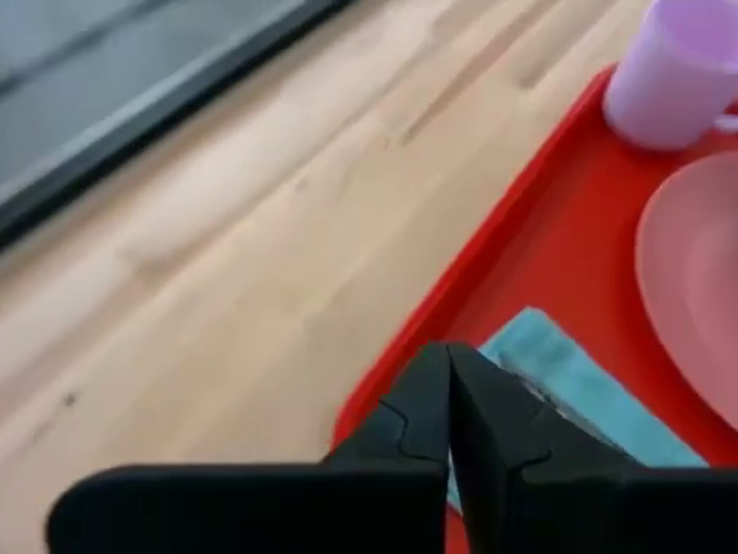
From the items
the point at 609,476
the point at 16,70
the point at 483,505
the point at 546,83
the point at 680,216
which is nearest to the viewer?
the point at 609,476

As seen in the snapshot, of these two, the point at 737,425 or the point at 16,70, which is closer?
the point at 737,425

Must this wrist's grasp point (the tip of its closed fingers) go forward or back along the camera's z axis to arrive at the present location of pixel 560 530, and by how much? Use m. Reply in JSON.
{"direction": "back", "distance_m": 0.061}

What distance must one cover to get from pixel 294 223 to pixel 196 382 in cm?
12.3

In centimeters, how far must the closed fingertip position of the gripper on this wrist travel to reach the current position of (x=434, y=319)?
19.9

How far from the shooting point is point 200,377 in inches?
11.94

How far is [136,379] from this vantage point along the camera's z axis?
0.30 meters

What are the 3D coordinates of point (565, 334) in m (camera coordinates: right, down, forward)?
(0.126, 0.037, 0.310)

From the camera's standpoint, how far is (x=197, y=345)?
1.025ft

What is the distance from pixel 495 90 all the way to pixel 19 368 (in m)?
0.40

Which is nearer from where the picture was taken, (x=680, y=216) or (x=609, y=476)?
(x=609, y=476)

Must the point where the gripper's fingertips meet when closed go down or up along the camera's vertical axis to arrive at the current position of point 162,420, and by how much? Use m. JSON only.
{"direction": "down", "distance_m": 0.062}

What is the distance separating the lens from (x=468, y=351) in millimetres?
98

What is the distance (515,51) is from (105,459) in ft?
1.46

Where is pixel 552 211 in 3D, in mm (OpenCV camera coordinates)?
(137, -49, 361)

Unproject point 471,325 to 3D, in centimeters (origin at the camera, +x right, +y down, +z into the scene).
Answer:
(6.6, 3.1, 31.8)

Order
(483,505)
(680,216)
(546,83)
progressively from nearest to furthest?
(483,505) → (680,216) → (546,83)

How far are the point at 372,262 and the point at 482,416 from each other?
272 mm

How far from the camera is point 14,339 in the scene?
0.31 meters

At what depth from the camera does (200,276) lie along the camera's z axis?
335 millimetres

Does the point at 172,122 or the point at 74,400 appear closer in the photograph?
the point at 74,400

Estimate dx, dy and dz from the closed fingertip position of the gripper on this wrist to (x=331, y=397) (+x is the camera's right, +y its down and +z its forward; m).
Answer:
(-0.040, 0.052, 0.190)

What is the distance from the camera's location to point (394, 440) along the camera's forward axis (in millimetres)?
63

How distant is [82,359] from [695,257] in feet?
1.35

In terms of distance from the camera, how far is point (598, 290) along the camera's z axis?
332 millimetres

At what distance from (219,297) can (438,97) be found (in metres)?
0.24

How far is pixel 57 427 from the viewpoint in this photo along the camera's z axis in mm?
289
